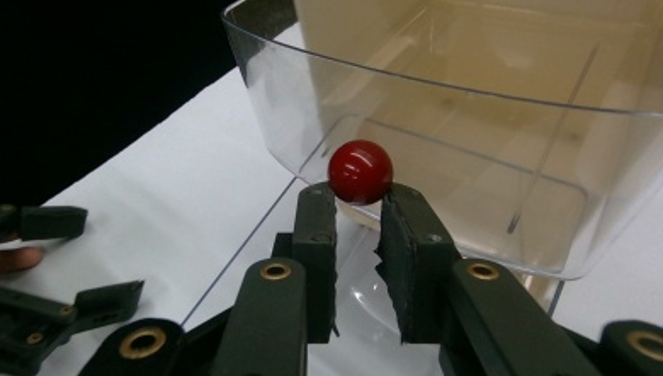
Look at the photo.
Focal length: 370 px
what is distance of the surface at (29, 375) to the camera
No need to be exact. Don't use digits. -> seventeen centimetres
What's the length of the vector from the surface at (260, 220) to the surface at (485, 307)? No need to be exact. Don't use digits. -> twenty-two centimetres
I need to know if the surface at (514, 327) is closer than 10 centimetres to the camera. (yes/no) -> yes
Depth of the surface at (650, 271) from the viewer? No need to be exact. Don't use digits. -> twenty centimetres
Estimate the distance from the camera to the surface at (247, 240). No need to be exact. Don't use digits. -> twenty-six centimetres
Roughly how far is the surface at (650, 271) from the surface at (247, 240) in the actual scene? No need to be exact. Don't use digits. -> twenty-four centimetres
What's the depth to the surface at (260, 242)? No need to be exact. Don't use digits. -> twenty-six centimetres
